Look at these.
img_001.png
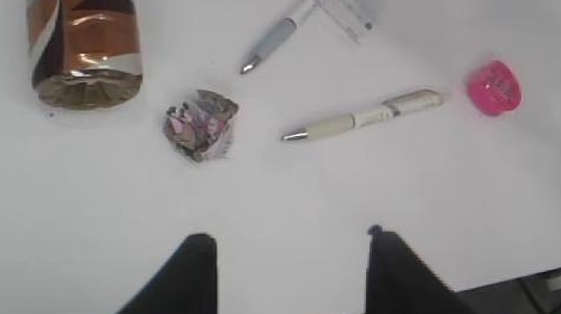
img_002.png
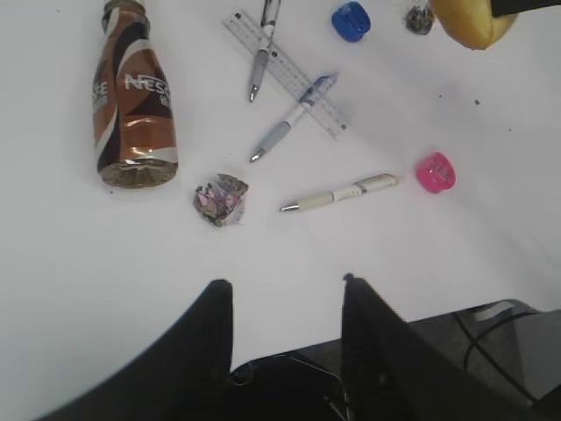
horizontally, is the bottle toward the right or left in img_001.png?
Left.

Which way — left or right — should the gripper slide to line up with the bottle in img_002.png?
Left.

